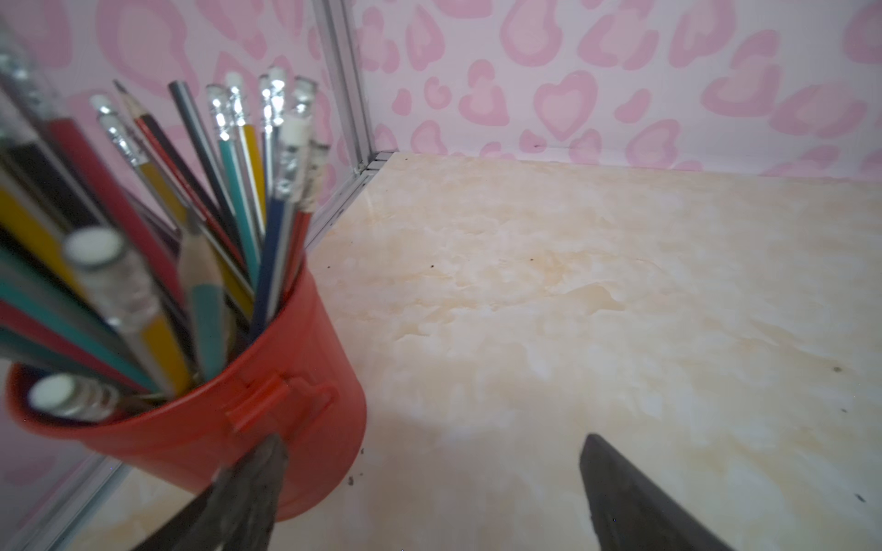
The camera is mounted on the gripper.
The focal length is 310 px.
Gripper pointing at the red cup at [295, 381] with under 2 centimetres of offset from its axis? No.
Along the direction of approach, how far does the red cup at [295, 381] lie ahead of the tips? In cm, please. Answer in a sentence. Along the gripper's pointing direction, the red cup at [295, 381] lies ahead of the fingertips by 2.3 centimetres.
